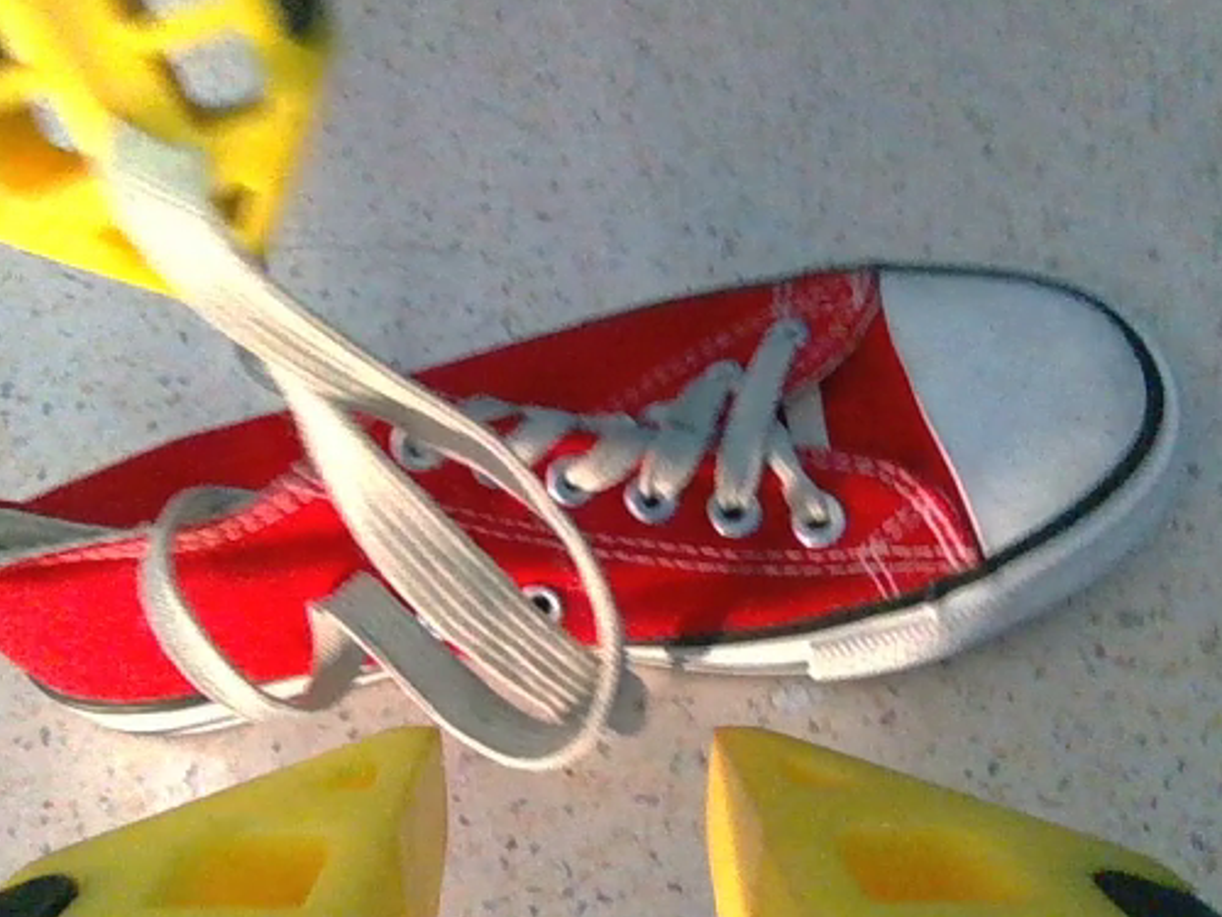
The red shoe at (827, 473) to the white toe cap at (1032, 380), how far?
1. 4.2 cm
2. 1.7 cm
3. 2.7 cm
1.
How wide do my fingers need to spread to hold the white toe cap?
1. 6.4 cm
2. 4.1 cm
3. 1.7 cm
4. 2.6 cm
2.
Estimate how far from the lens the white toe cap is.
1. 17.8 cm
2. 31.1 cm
1.
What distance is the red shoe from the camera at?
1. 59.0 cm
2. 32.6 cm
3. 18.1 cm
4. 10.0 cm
3.
